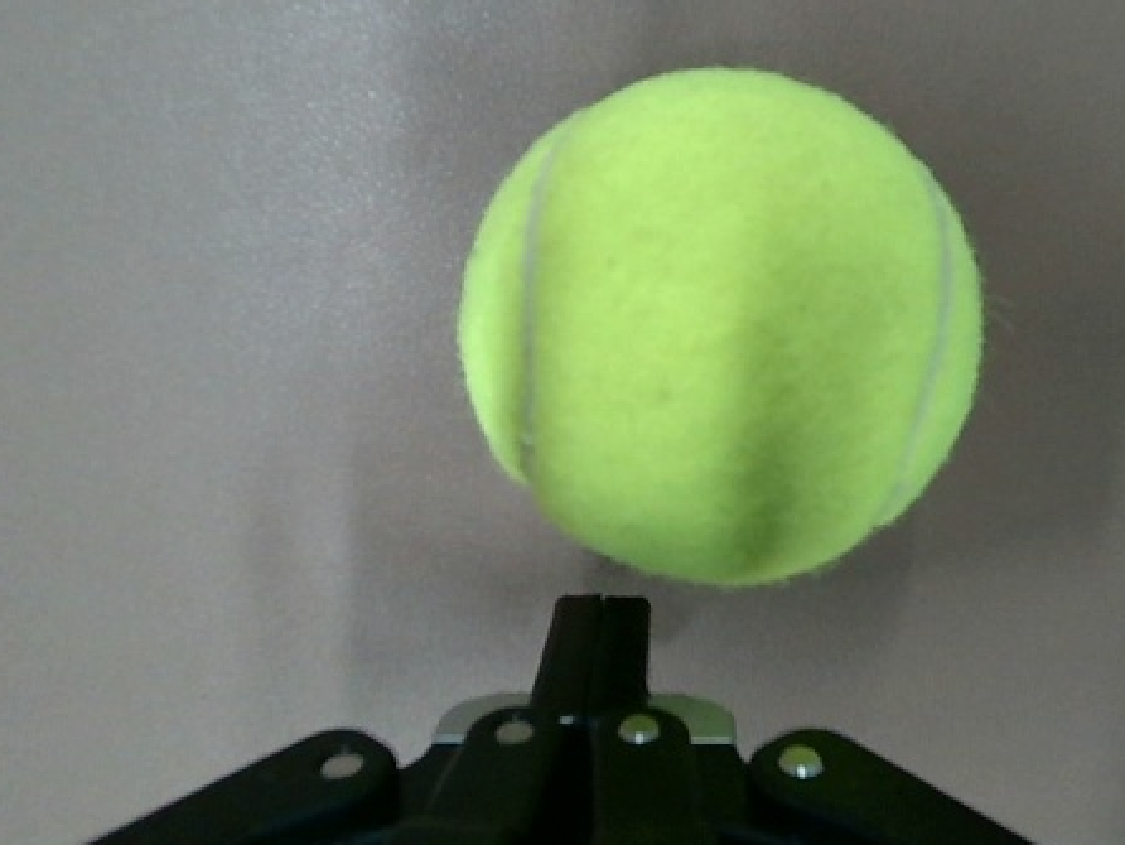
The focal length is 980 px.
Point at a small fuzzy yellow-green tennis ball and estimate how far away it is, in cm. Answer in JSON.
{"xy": [722, 321], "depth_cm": 11.2}
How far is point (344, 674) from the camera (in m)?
0.168
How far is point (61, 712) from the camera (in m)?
0.168
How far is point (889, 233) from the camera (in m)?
0.112
